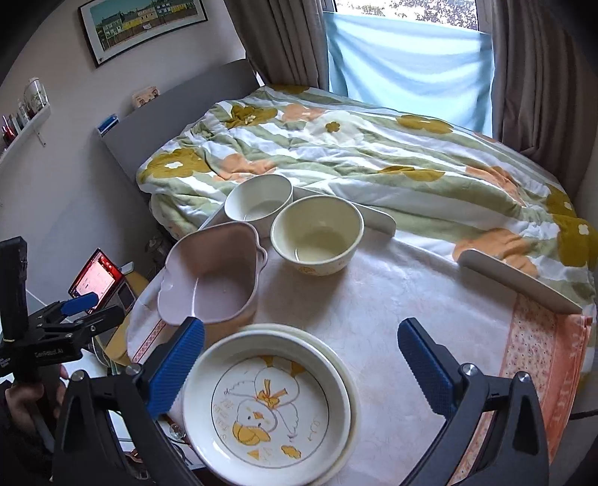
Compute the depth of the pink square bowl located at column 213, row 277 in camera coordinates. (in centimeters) 32.5
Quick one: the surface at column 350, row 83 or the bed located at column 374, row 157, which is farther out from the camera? surface at column 350, row 83
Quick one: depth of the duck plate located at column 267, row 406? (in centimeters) 20.0
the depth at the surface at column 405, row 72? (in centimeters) 89.3
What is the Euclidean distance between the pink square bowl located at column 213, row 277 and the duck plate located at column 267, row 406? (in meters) 0.201
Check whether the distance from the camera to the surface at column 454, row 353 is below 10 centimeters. Nope
